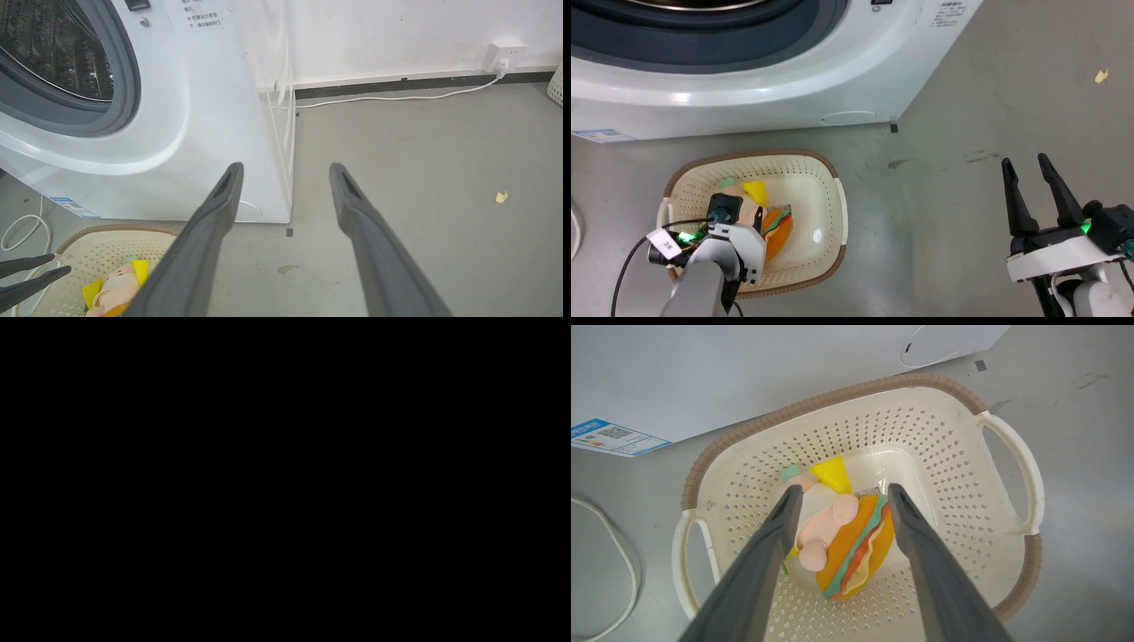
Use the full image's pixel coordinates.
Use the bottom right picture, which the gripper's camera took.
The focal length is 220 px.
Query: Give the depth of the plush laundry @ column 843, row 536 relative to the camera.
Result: The range from the camera to the plush laundry @ column 843, row 536 is 25.4 cm.
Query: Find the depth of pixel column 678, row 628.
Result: Relative to the camera, pixel column 678, row 628 sits at a depth of 33.2 cm.
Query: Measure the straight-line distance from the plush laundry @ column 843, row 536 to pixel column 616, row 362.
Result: The segment joining the plush laundry @ column 843, row 536 and pixel column 616, row 362 has a length of 26.9 cm.
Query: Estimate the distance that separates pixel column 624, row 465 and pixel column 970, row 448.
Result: Measured point to point, pixel column 624, row 465 and pixel column 970, row 448 are 54.6 cm apart.
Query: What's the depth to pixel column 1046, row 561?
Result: The camera is separated from pixel column 1046, row 561 by 31.7 cm.
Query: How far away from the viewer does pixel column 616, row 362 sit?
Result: Pixel column 616, row 362 has a depth from the camera of 16.9 cm.
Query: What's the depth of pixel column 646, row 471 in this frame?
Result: Measured from the camera, pixel column 646, row 471 is 36.0 cm away.
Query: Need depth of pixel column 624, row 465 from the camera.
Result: From the viewpoint of this photo, pixel column 624, row 465 is 36.3 cm away.
